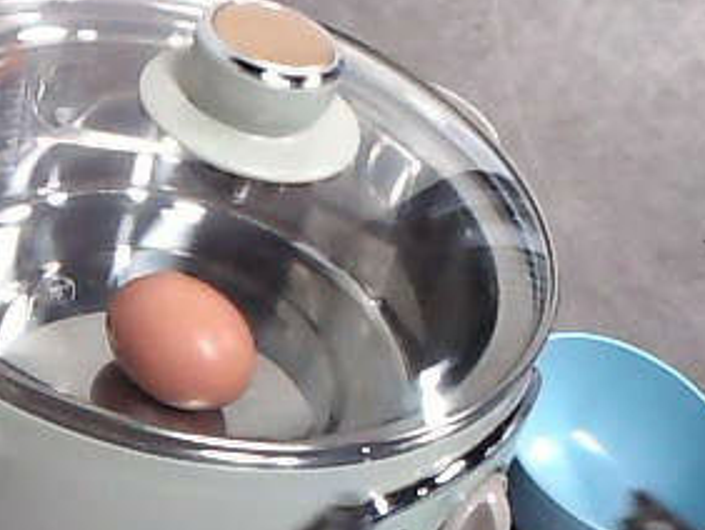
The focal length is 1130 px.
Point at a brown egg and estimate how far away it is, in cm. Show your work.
Location: (183, 341)
Opposite edges: (126, 286), (239, 399)
Size in the image = √((239 - 126)² + (399 - 286)²) = 160 px
True size ≈ 5.5 cm
Depth = focal length · true size / size in the image = 1130 · 5.5 / 160 = 38.8 cm
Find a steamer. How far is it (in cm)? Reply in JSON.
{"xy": [126, 448], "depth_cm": 28.6}
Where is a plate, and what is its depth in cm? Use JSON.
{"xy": [621, 448], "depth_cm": 52.7}
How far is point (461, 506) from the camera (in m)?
0.35
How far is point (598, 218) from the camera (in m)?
0.71
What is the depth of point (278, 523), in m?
0.31
